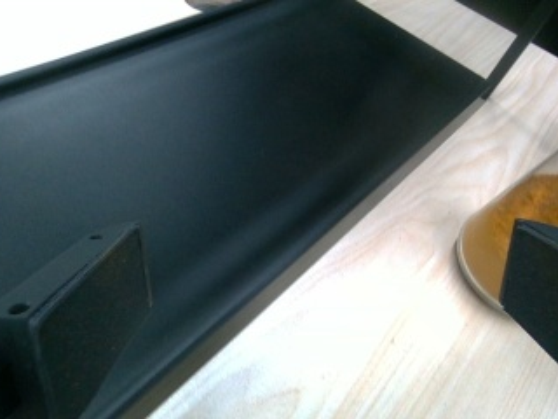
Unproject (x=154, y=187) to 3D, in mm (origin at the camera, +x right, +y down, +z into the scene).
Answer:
(-67, -12, 205)

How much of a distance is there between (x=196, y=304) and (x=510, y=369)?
16.4cm

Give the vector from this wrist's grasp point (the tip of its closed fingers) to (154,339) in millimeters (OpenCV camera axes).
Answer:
(-65, 47, 46)

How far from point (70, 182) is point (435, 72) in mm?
288

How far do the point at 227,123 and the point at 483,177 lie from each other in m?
0.183

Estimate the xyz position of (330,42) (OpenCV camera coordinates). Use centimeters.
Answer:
(4.3, -13.9, 31.5)

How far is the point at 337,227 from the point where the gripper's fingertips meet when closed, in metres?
0.100

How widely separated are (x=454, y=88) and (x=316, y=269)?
209 mm

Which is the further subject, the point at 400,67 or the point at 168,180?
the point at 400,67

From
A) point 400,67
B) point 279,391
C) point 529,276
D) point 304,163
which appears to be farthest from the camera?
point 400,67

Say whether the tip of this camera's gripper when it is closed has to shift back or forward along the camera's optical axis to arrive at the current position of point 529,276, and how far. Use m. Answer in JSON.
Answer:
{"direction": "back", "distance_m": 0.026}

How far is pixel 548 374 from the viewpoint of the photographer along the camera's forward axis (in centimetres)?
19.3

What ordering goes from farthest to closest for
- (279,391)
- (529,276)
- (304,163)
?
(304,163) → (279,391) → (529,276)

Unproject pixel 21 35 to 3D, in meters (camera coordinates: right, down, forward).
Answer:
(-0.177, -0.119, 0.263)

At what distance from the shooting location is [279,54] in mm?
291

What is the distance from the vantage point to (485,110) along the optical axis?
1.035 feet

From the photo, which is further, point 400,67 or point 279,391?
point 400,67

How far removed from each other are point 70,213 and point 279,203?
106 millimetres

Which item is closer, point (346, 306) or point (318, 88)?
point (346, 306)

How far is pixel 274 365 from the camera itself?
179 mm

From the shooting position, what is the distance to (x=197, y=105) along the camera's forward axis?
0.808 feet

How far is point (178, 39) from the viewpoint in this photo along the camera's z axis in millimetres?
285

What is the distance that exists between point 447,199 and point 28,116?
0.858 ft

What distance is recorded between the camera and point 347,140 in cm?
24.9

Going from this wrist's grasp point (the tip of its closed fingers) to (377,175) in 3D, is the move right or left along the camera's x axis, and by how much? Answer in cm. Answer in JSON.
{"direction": "right", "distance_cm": 4.9}

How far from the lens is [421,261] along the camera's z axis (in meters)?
0.219

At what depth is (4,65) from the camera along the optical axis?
0.798 feet
